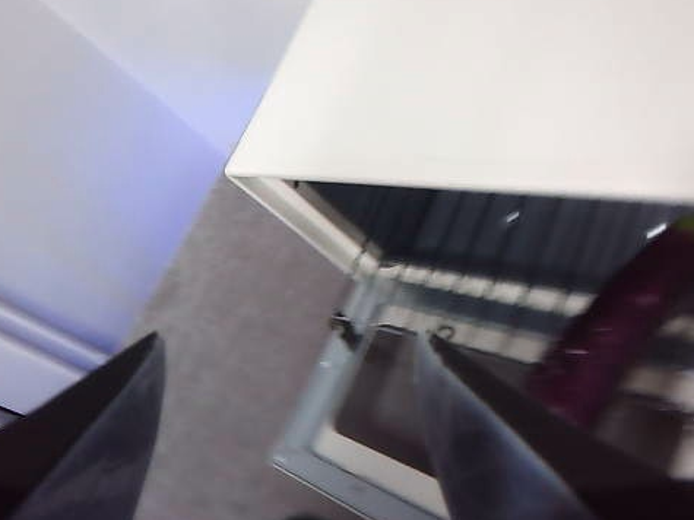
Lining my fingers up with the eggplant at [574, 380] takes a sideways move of 0.130 m to the right.
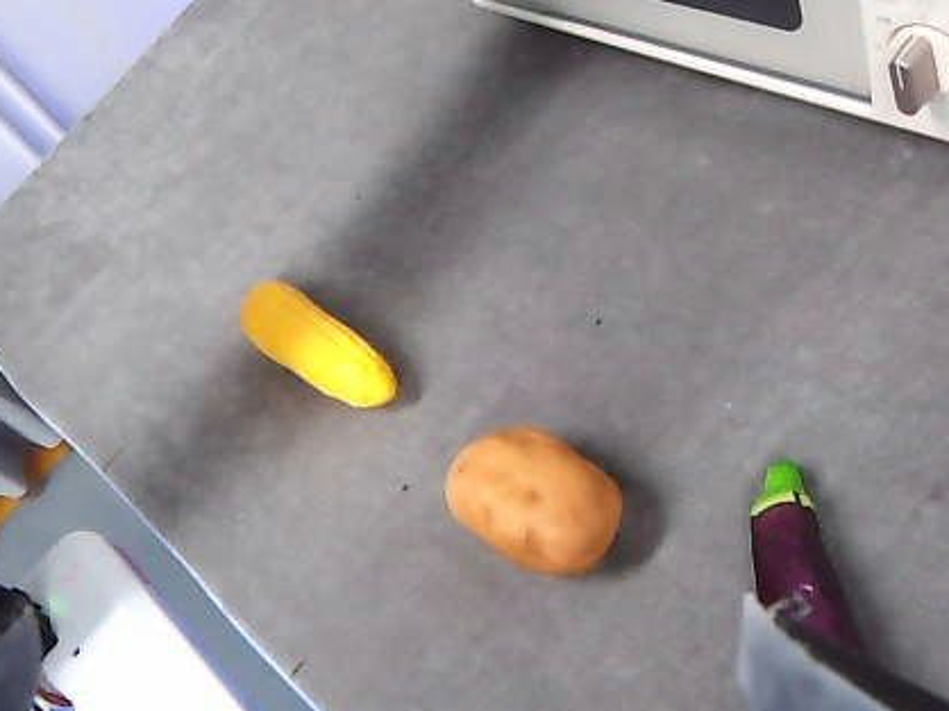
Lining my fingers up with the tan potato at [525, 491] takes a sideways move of 0.056 m to the right.
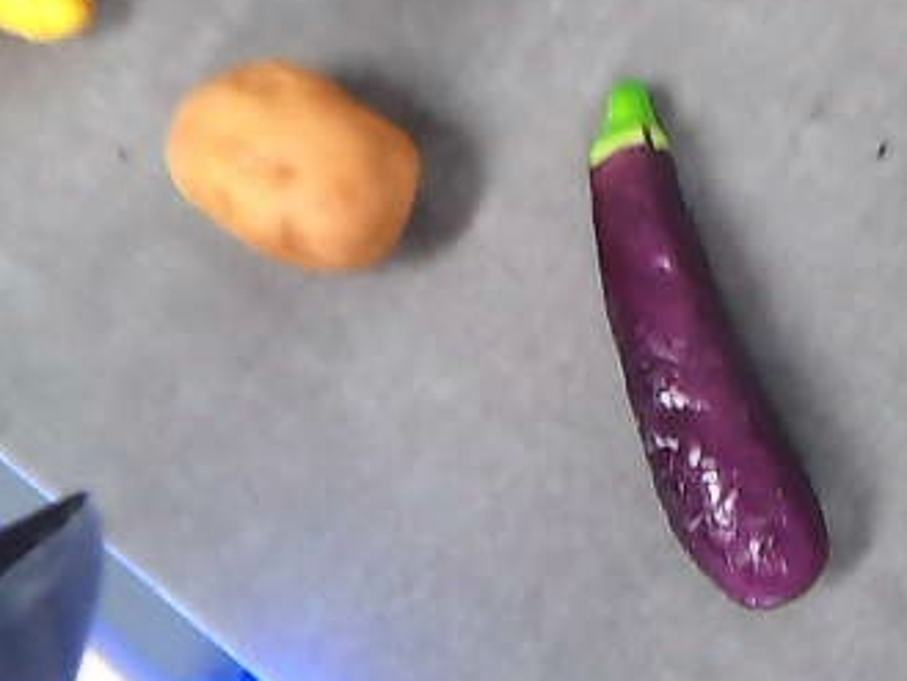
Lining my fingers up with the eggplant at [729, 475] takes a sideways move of 0.052 m to the right.
